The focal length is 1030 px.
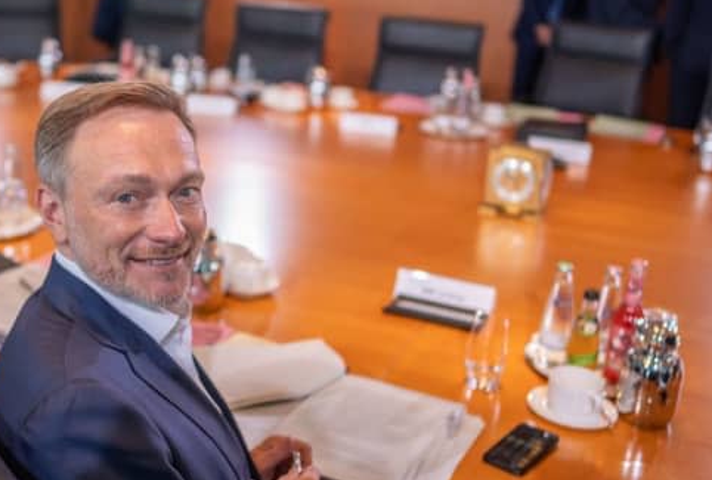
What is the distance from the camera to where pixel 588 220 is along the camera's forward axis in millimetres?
2868

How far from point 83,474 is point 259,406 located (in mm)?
672

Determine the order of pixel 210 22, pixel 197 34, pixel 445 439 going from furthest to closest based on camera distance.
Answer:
pixel 210 22 → pixel 197 34 → pixel 445 439

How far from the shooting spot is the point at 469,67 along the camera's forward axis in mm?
4807

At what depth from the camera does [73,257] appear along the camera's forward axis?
4.16ft

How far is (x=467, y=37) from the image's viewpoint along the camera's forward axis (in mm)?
4792

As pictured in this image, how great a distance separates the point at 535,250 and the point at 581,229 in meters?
0.26

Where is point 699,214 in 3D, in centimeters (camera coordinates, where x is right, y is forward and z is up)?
(101, 302, 7)

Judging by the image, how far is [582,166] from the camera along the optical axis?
3493 millimetres

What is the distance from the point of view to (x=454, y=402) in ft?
5.71

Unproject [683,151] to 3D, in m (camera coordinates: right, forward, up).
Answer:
(1.23, 3.85, 0.33)

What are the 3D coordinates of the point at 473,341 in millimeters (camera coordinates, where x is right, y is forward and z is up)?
(227, 1988, -197)

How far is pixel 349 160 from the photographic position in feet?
11.2

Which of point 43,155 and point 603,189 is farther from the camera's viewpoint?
point 603,189

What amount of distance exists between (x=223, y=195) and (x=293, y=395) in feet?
4.12

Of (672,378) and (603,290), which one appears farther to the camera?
(603,290)

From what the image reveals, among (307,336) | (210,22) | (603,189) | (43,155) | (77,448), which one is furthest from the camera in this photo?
(210,22)

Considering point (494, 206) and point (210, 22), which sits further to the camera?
point (210, 22)

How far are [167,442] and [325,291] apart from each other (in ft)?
3.60

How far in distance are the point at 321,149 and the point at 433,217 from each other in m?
0.84

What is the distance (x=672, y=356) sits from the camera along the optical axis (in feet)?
5.47

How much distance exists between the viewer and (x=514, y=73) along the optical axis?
6506mm

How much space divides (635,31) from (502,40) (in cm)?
244
